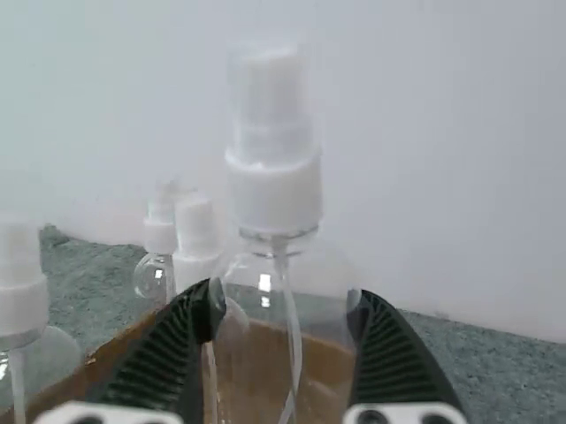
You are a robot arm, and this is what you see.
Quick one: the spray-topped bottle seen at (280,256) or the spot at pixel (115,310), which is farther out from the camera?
The spot at pixel (115,310)
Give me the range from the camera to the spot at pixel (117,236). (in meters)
0.453 m
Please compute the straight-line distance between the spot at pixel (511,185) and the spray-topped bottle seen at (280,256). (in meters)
0.270 m
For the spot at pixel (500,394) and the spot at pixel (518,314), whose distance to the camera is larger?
The spot at pixel (518,314)
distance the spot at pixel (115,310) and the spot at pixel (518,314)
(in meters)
0.347 m
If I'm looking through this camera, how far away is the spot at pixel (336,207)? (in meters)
0.360 m
